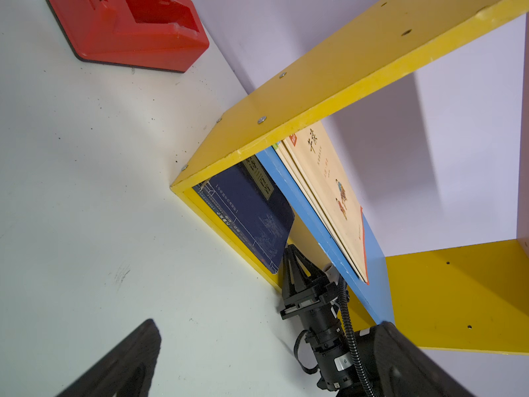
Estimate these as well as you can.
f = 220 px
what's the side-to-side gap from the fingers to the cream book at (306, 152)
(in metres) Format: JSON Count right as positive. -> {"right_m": 0.048}
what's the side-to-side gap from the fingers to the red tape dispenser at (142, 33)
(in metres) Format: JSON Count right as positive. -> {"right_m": -0.133}
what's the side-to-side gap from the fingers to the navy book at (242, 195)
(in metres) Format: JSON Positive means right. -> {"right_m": -0.039}
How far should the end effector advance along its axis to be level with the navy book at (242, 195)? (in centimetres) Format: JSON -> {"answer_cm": 25.1}
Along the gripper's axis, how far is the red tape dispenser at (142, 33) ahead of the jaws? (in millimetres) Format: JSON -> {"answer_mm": 226}
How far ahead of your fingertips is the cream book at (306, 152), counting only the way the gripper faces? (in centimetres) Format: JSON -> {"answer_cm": 20.6}
